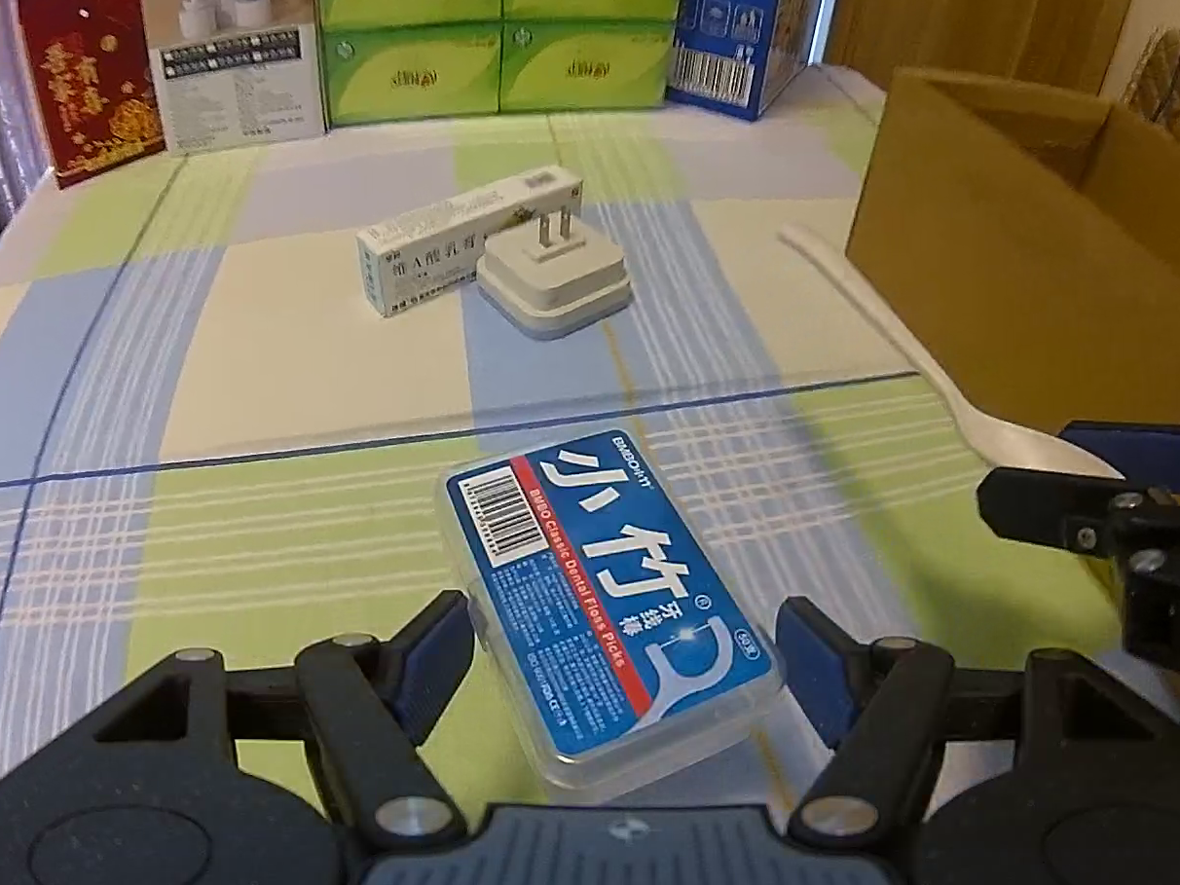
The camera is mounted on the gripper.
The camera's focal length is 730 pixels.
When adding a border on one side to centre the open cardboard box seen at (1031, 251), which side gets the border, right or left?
right

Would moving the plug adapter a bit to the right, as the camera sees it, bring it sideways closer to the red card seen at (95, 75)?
no

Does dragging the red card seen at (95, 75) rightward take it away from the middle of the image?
no

